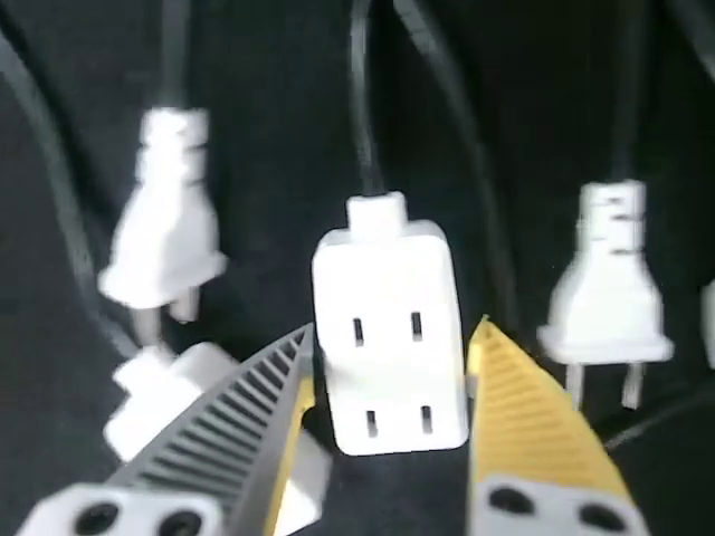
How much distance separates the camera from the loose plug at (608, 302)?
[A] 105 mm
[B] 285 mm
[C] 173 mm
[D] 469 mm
[A] 105 mm
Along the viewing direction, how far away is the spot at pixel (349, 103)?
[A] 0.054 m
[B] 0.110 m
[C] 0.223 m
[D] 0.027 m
[B] 0.110 m
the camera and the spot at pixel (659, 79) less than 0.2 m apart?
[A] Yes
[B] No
[A] Yes
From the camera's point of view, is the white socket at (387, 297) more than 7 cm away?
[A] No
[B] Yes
[B] Yes
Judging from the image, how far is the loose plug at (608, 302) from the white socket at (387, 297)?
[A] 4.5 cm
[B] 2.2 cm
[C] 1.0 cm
[A] 4.5 cm
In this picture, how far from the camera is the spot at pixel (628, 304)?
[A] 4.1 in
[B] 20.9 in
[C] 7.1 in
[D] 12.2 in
[A] 4.1 in
